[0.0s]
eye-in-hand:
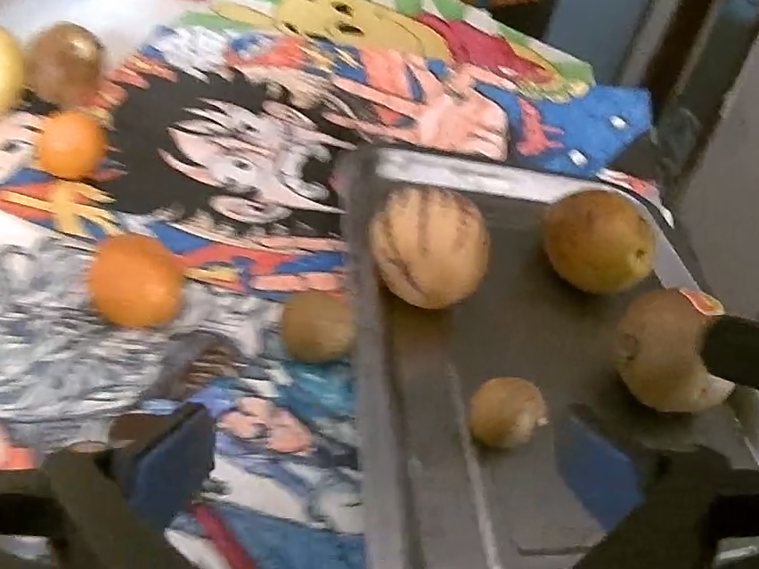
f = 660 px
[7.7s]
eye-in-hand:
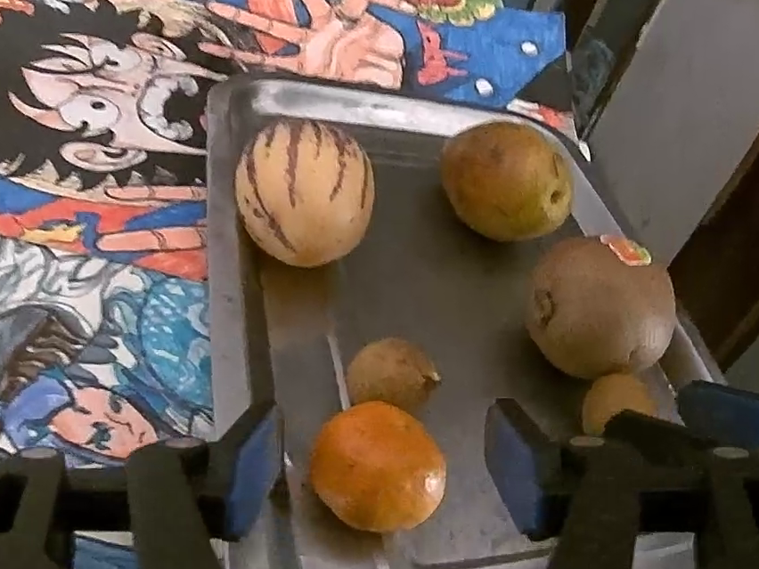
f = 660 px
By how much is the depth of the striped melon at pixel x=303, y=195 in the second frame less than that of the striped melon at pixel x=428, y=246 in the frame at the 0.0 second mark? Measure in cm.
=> 4.9
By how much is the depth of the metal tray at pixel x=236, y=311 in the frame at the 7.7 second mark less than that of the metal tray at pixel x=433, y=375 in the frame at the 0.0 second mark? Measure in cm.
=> 5.7
